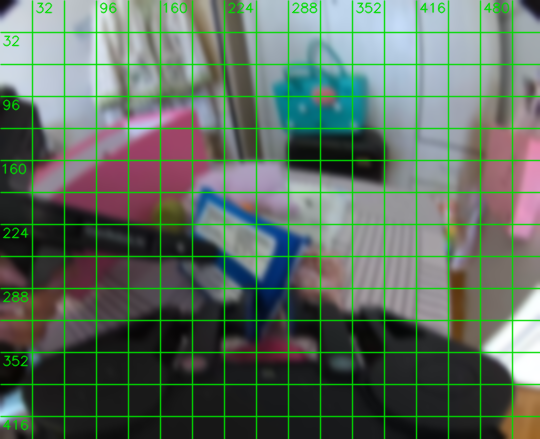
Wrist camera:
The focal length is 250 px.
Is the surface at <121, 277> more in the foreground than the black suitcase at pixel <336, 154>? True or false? True
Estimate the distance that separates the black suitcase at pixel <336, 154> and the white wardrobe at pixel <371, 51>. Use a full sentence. The actual distance between the black suitcase at pixel <336, 154> and the white wardrobe at pixel <371, 51> is close to 43.8cm.
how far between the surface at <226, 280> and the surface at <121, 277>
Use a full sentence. The Euclidean distance from the surface at <226, 280> to the surface at <121, 277> measures 15.0cm.
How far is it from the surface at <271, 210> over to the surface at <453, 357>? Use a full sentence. Measured in 3D, the distance from the surface at <271, 210> to the surface at <453, 357> is 20.3cm.
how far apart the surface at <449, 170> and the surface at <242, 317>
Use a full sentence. The surface at <449, 170> and the surface at <242, 317> sit about 109.4cm from each other.
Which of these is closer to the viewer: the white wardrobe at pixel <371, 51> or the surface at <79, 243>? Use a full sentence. Weighing the white wardrobe at pixel <371, 51> against the surface at <79, 243> for camera distance, the nearer is the surface at <79, 243>.
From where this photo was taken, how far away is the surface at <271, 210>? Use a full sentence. Judging by eye, the surface at <271, 210> is 23.8cm from the camera.
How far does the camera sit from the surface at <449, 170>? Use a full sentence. Seen from the camera, the surface at <449, 170> lies at a depth of 81.8cm.
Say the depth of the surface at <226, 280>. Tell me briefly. The camera is separated from the surface at <226, 280> by 15.9cm.
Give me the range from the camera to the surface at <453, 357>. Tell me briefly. The surface at <453, 357> lies at roughly 4.8cm from the camera.
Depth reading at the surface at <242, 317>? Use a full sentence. In this image, the depth of the surface at <242, 317> is roughly 9.5cm.
